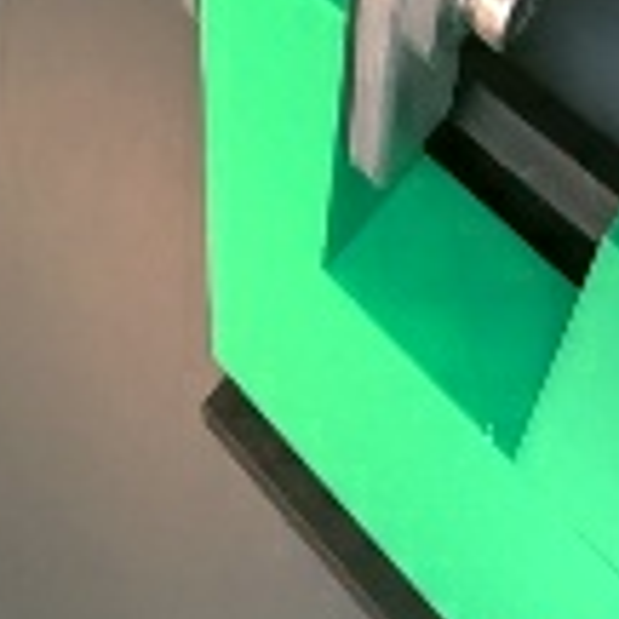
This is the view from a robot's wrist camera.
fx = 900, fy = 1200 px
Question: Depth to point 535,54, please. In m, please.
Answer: 0.202 metres.

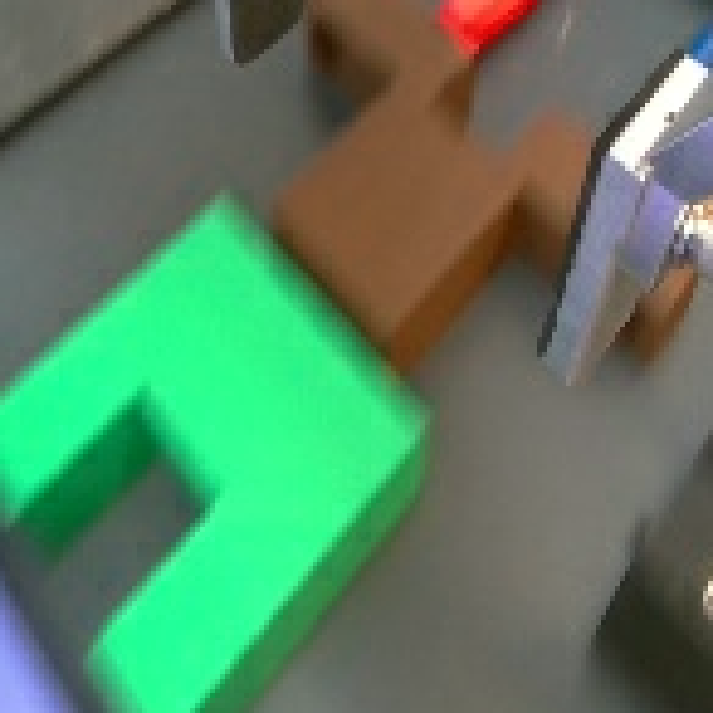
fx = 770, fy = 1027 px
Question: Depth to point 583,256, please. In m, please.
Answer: 0.122 metres.

